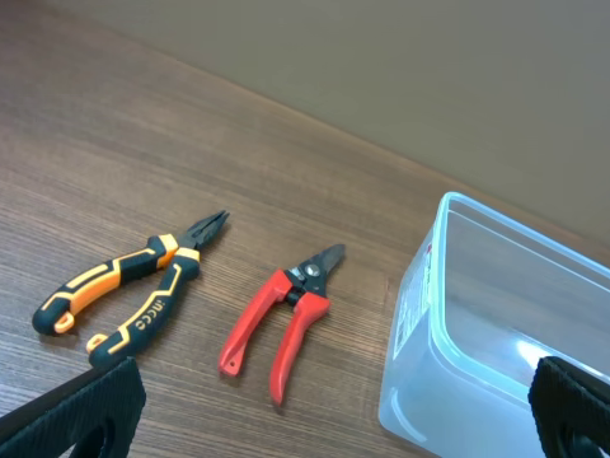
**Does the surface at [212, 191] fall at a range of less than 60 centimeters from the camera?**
Yes

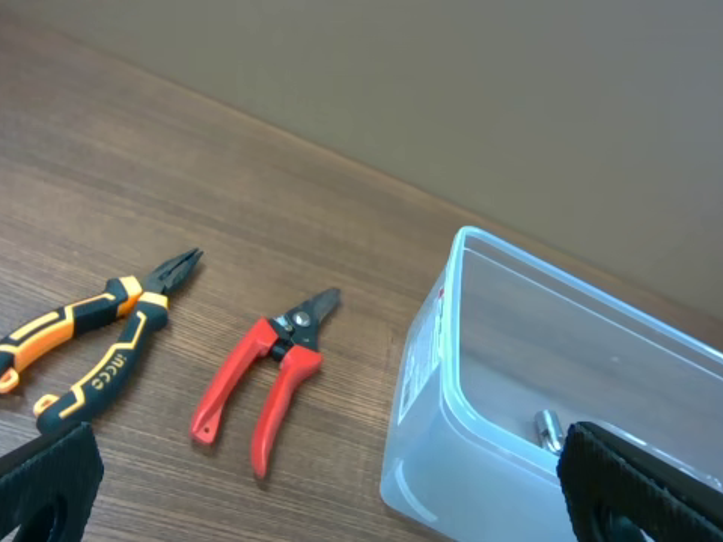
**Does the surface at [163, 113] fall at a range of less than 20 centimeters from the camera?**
No

